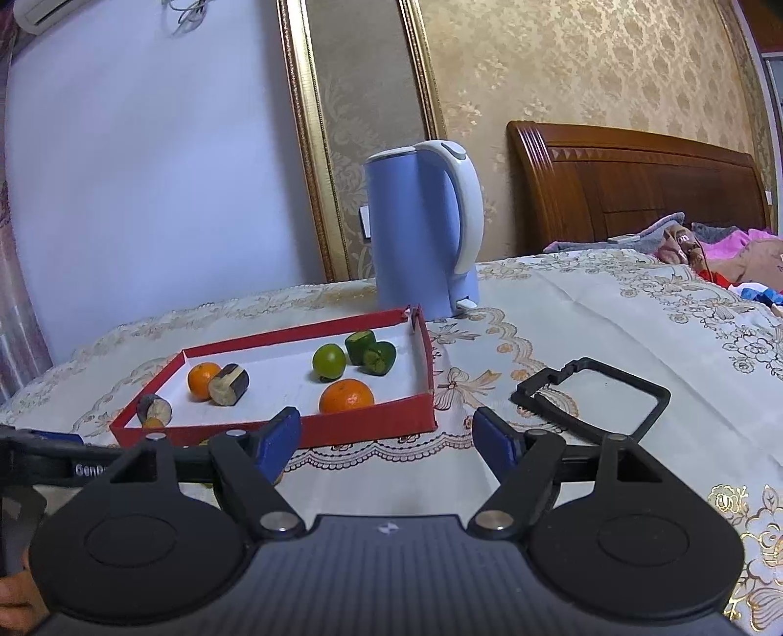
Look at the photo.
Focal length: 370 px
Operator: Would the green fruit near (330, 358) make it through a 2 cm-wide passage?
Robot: no
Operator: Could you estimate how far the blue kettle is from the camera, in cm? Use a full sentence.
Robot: The estimated depth of the blue kettle from the camera is 43.5 cm.
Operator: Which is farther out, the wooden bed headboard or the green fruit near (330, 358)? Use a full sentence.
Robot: In terms of distance to the camera, between the wooden bed headboard and the green fruit near (330, 358) the larger belongs to the wooden bed headboard.
